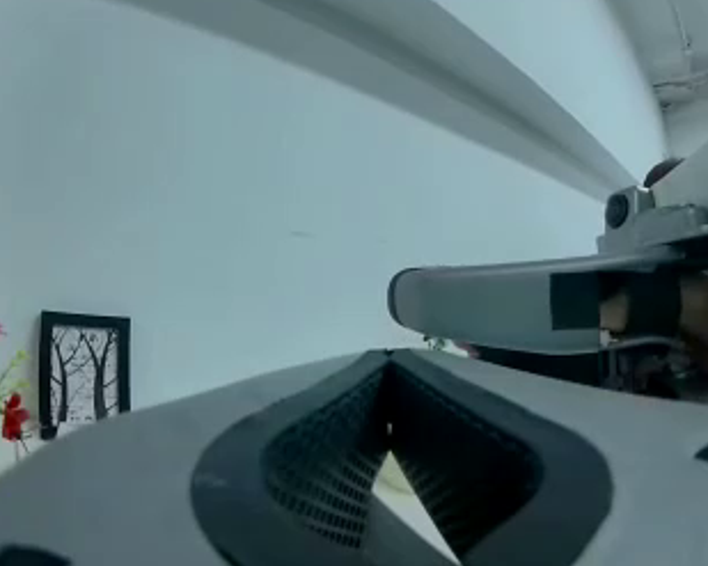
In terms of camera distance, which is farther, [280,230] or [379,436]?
[280,230]

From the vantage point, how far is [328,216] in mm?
598

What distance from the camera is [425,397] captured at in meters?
0.098

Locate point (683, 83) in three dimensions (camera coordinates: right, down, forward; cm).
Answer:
(389.0, -205.3, 255.2)

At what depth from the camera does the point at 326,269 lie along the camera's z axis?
608 mm

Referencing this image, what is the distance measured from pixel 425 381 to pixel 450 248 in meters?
0.749

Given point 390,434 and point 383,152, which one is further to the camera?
point 383,152

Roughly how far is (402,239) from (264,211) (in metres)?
0.302

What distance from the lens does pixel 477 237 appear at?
87.8cm

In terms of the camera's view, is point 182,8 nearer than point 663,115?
Yes

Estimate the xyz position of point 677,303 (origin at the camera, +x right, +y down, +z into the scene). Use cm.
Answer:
(10.3, 1.4, 8.9)

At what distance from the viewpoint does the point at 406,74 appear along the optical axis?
2.194 feet

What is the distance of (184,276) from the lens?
1.546 ft

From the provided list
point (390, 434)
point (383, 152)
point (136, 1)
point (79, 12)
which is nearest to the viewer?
point (390, 434)

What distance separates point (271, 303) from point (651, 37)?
155.68 inches

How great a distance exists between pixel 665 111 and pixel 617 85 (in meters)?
2.954

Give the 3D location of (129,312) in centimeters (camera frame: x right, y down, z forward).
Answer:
(-29.5, 5.2, 43.3)

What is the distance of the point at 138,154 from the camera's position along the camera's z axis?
0.407 m

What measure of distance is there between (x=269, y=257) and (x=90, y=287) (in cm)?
25.5

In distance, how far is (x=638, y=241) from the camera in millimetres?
123

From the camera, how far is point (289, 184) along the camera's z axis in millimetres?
546

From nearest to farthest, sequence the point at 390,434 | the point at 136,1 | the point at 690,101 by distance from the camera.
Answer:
the point at 390,434 < the point at 136,1 < the point at 690,101

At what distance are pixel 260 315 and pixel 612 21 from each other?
2.860m
